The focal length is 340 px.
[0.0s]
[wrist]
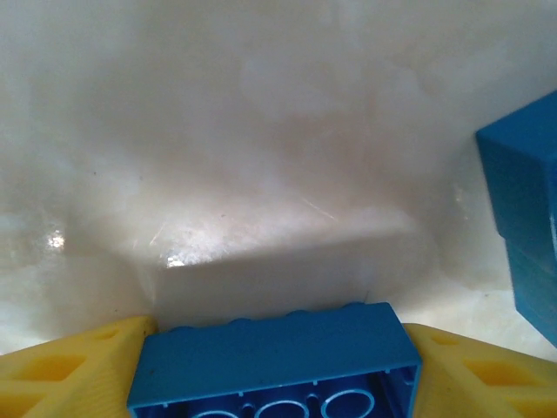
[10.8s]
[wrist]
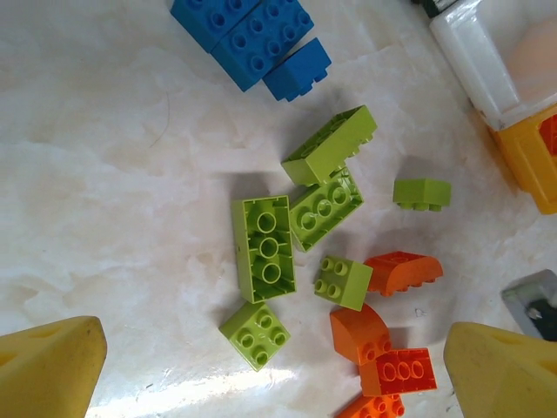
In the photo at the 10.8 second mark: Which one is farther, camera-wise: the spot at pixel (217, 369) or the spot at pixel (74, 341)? The spot at pixel (217, 369).
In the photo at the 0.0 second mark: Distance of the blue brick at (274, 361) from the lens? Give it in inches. 3.0 inches.
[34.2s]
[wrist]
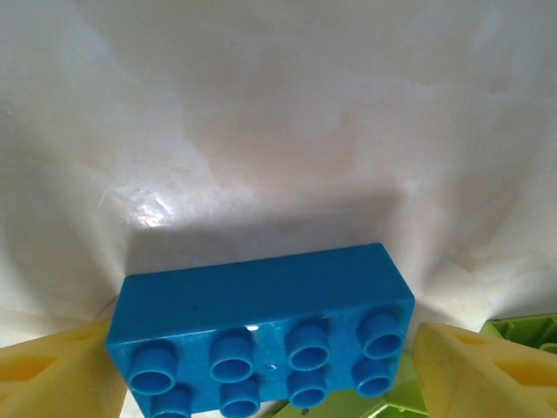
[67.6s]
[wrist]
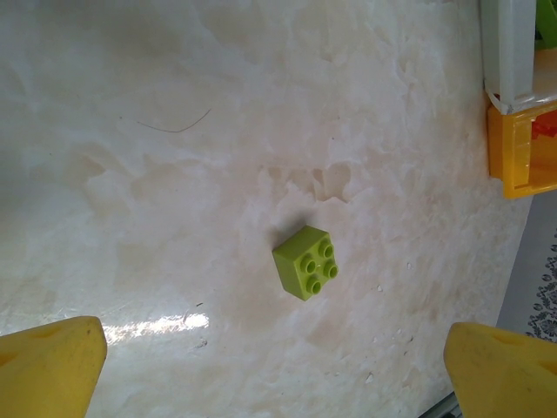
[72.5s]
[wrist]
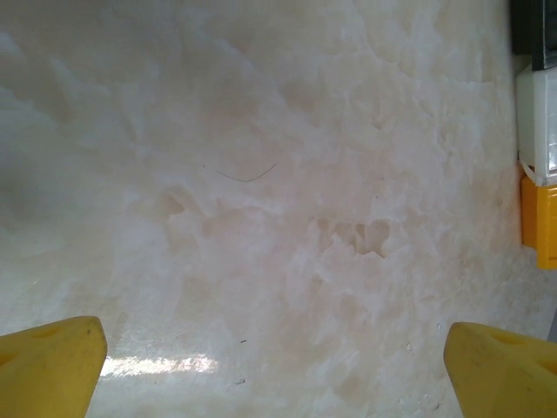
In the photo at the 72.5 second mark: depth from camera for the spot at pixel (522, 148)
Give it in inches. 14.2 inches.
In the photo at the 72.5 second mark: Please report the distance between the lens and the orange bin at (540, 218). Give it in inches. 14.9 inches.
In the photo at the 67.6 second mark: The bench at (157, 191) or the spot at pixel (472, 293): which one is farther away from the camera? The spot at pixel (472, 293).
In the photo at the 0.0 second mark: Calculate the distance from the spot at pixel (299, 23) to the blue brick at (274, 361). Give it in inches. 2.7 inches.
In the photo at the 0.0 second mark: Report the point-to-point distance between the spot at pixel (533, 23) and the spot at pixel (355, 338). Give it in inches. 2.9 inches.
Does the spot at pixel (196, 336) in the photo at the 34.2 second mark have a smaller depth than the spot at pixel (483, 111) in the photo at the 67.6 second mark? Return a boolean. True
